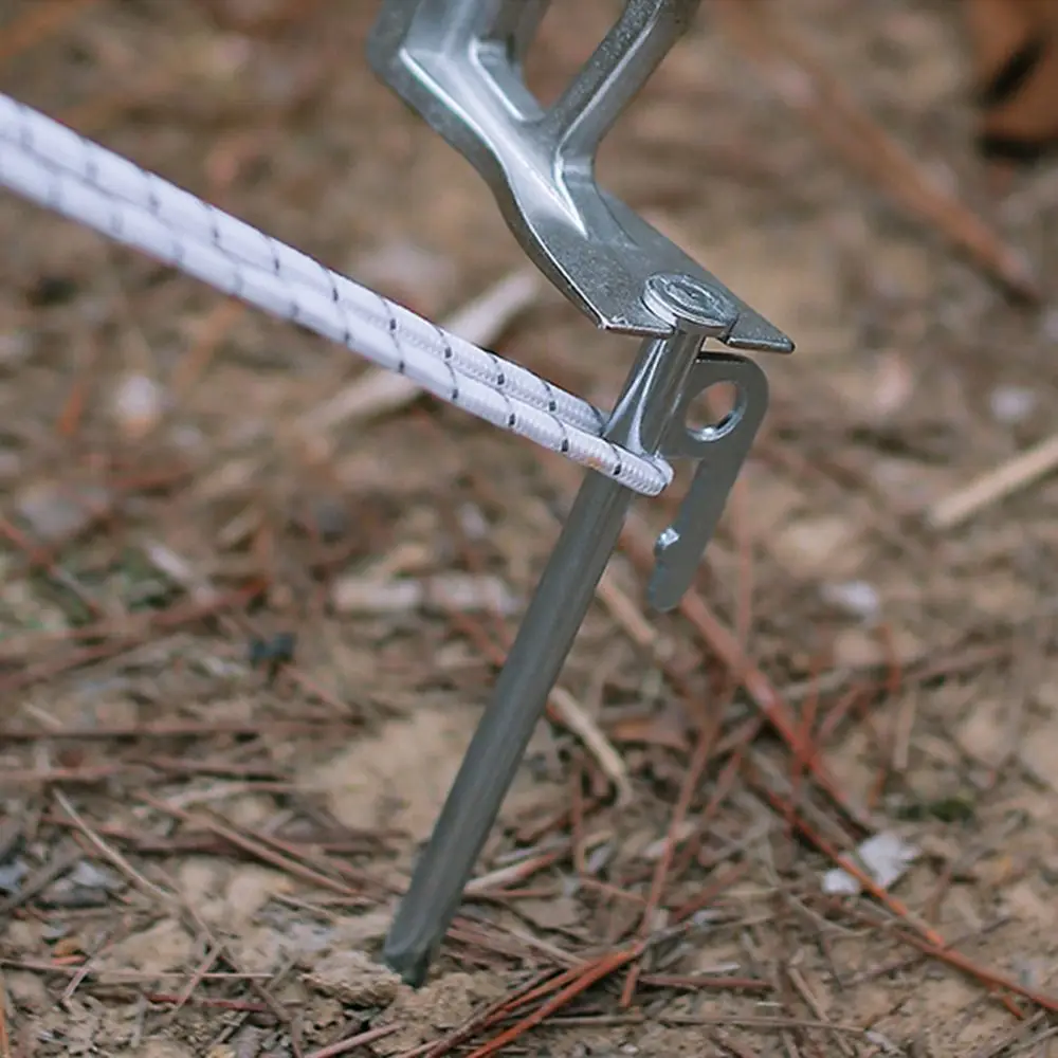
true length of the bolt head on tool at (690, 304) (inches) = 0.8
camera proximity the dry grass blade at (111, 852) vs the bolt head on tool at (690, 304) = bolt head on tool
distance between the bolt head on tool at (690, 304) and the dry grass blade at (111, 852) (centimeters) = 19.8
